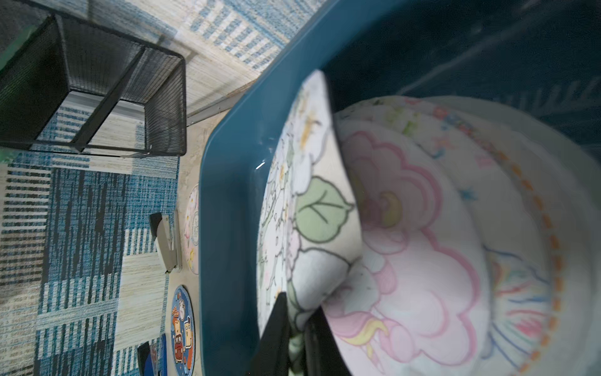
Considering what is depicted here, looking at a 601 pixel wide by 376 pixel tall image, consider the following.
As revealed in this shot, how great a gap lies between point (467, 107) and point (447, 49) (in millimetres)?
38

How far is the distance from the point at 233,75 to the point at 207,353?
34.0 cm

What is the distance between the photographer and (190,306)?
449 mm

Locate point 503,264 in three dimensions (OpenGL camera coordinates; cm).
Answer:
(8.6, -3.0, -8.8)

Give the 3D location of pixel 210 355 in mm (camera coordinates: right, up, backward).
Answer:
(-85, -154, -206)

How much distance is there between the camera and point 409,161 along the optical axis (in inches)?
4.52

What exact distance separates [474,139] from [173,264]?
593mm

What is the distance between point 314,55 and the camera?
0.14m

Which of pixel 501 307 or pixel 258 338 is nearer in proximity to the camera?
pixel 501 307

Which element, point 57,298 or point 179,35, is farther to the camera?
point 57,298

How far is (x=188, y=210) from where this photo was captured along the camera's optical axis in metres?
0.50

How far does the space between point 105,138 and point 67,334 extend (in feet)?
1.54

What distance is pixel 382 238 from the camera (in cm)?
12.1

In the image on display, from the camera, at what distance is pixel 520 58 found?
10.8 cm

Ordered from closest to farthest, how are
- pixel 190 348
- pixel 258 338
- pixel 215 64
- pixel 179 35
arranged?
pixel 258 338, pixel 179 35, pixel 215 64, pixel 190 348

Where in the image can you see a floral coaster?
(311,201)

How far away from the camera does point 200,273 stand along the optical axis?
8.59 inches

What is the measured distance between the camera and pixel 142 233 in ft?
2.03
